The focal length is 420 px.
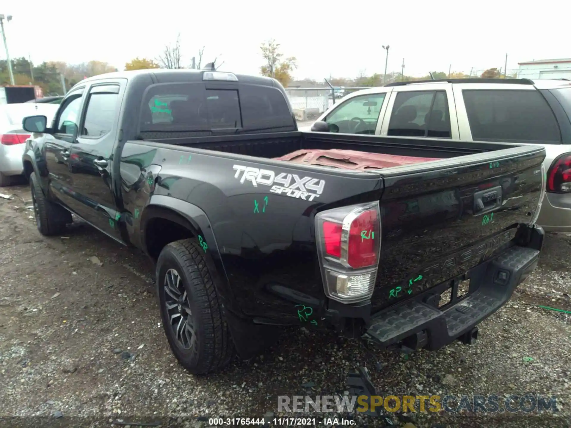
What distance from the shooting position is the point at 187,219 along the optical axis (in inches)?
93.6

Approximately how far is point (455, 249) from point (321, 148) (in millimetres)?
2125

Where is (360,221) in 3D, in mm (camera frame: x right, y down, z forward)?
(303, 29, 1711)

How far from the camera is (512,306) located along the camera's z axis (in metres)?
3.56

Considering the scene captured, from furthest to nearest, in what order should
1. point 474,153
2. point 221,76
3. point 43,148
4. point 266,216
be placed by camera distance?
1. point 43,148
2. point 221,76
3. point 474,153
4. point 266,216

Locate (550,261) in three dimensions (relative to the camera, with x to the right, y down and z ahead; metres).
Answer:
(2.74, 0.49, 4.38)

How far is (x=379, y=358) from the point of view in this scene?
2.86m

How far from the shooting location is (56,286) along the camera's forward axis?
13.0 feet

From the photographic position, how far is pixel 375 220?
5.73 feet

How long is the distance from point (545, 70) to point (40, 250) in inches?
1633

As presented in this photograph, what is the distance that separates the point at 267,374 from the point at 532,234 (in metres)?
1.92

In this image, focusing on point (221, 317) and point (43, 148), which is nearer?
point (221, 317)

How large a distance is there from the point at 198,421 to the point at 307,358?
2.76ft

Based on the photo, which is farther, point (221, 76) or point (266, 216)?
point (221, 76)

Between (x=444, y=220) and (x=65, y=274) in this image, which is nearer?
(x=444, y=220)

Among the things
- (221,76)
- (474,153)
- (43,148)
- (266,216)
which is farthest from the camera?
(43,148)

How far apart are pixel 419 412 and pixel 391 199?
1.38 m

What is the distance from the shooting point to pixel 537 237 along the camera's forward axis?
2713 mm

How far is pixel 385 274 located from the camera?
189 centimetres

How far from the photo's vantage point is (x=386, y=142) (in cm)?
354

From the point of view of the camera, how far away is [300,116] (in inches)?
846

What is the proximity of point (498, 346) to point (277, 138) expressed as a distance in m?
2.56

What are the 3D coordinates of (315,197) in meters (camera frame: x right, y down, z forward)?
(0.13, -0.07, 1.80)
